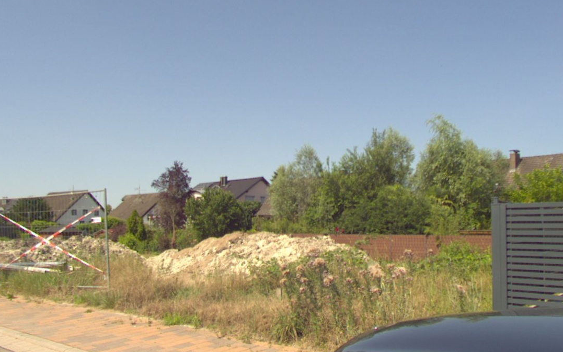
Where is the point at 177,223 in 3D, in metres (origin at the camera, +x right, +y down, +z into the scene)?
(-11.04, 4.89, 55.04)

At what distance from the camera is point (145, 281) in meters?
8.97

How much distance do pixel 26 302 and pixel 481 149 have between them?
3546cm

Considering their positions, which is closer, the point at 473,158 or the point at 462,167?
the point at 473,158

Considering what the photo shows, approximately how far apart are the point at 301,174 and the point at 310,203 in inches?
99.1

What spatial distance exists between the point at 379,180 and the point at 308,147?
23.5ft

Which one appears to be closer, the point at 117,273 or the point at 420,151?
the point at 117,273

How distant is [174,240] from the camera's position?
171 feet

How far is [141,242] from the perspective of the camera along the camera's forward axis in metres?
54.6

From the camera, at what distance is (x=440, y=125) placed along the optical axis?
126 ft

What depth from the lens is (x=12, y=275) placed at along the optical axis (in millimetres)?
11253

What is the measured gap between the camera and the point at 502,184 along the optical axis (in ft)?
136

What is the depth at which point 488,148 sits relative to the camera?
38.1 metres

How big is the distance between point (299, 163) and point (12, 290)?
115 ft

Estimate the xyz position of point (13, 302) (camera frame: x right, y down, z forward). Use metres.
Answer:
(-5.01, 2.28, 9.45)

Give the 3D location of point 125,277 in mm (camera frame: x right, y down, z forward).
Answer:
(-2788, 1762, 9122)

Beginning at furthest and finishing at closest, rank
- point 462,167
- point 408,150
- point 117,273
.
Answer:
1. point 408,150
2. point 462,167
3. point 117,273

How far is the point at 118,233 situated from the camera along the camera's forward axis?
57.3 metres

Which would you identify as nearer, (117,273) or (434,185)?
(117,273)

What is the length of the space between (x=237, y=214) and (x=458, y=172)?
19.6m

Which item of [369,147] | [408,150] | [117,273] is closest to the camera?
[117,273]

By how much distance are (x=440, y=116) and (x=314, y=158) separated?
10.7m

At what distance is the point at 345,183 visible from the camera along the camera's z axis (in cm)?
3914
